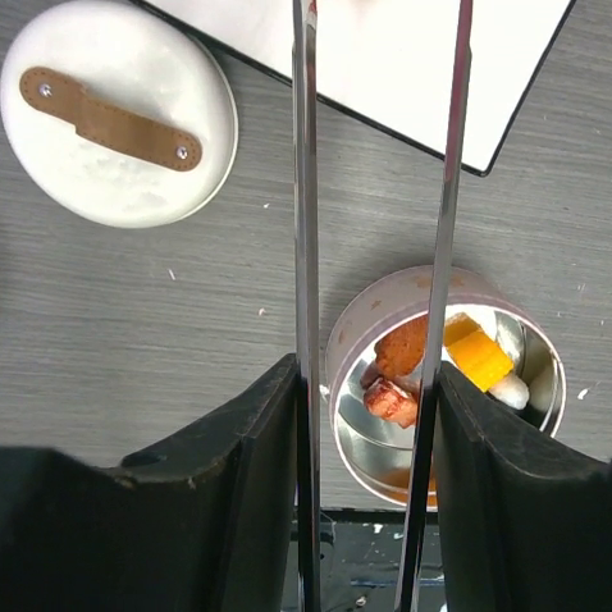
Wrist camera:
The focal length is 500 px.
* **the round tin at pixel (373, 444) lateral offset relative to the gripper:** Right by 0.3cm.
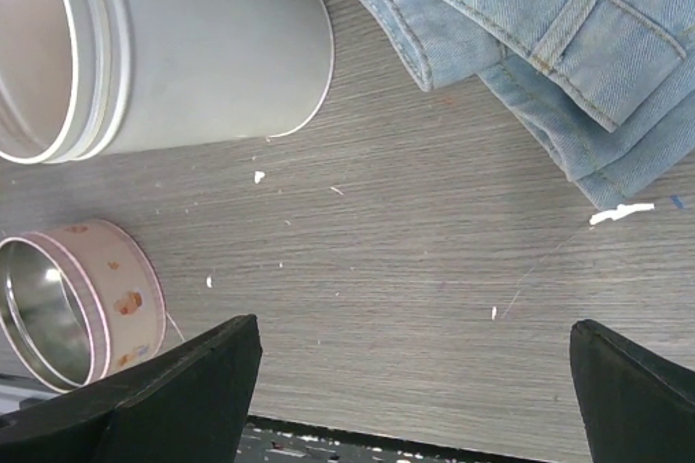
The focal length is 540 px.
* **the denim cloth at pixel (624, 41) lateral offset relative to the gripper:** Right by 8.4cm.
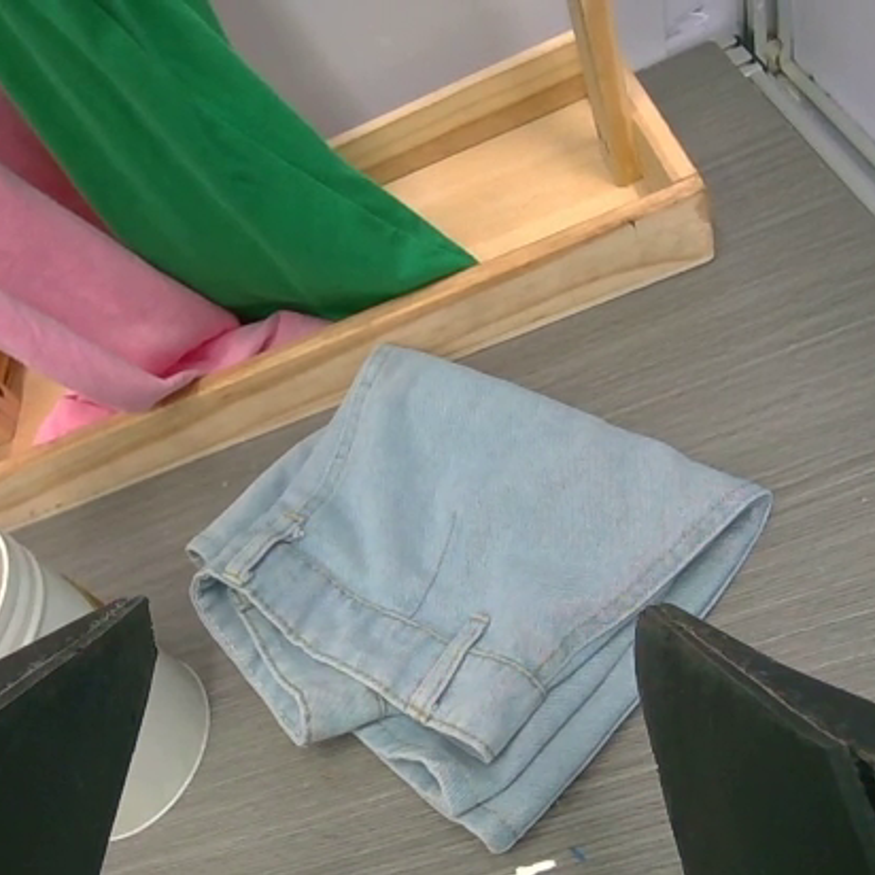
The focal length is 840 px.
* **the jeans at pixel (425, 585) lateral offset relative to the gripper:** Right by 1.4cm.
